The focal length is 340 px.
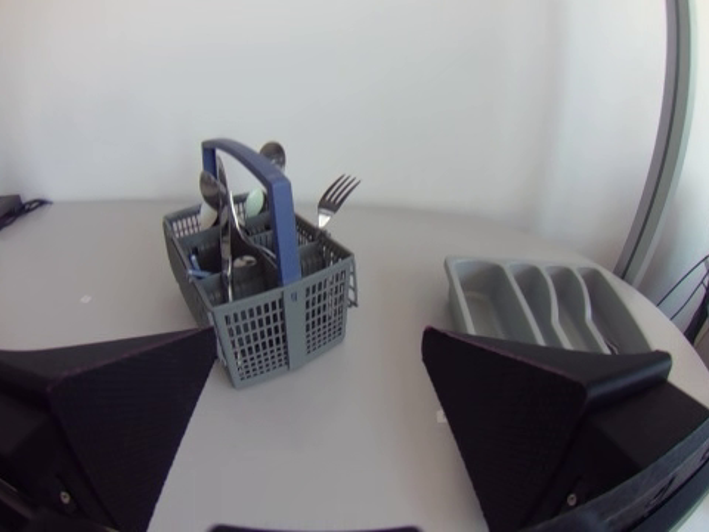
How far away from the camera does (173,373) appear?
2.75 inches

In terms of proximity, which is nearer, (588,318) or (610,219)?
(588,318)

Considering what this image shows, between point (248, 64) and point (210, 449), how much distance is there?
656mm

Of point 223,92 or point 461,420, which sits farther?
point 223,92

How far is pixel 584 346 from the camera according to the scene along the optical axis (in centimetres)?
37.9

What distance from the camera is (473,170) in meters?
0.676

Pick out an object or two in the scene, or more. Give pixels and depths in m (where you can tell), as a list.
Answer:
- fork [334, 194]
- grey cutlery basket [260, 302]: 0.277 m
- organizer [536, 302]: 0.433 m

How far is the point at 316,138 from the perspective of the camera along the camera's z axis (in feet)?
2.130

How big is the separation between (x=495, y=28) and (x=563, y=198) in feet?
1.398

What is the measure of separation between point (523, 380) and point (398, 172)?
2.190 feet

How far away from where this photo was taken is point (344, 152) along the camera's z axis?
66.6 cm

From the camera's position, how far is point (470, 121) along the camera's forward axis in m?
0.619

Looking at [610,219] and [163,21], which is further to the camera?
[610,219]

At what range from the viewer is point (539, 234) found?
2.473ft

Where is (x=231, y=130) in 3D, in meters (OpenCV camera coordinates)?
(-0.259, -0.287, 0.638)

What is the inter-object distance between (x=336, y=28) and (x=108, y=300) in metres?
0.625

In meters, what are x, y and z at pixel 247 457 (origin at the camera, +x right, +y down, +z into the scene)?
(-0.092, 0.175, 0.258)

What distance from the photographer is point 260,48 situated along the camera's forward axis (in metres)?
0.542
